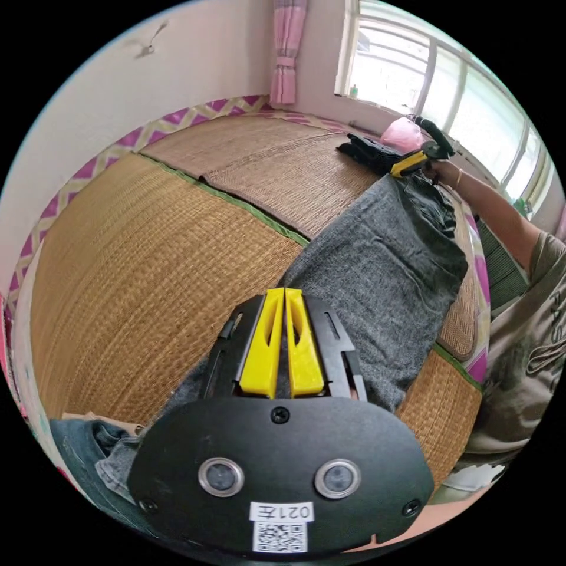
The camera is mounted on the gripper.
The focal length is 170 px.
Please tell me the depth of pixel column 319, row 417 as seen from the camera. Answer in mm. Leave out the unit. 45
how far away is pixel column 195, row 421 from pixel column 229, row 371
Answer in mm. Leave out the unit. 27
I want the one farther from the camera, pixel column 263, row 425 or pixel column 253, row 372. pixel column 253, row 372
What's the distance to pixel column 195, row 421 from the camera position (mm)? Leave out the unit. 41
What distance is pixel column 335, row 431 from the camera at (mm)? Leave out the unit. 40
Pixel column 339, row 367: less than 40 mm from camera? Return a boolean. false
